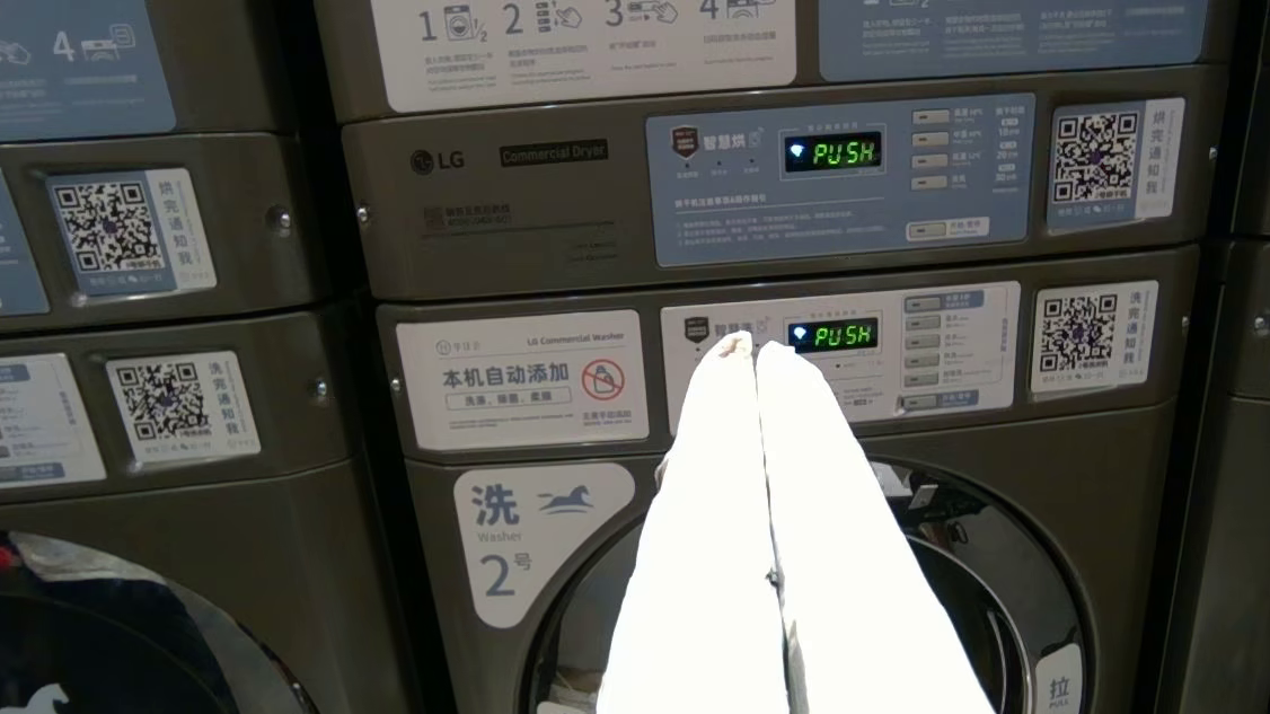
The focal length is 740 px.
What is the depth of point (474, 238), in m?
0.533
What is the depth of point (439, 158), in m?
0.515
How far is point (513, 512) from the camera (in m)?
0.605
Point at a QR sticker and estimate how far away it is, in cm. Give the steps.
Position in the image: (182, 398)
Edges: (121, 412), (248, 402)
Apparent span = sqrt((248 - 121)^2 + (412 - 402)^2) = 127 px
Physical span: about 9.6 cm
Distance = focal length * physical span / apparent span = 740 * 9.6 / 127 = 55.9 cm
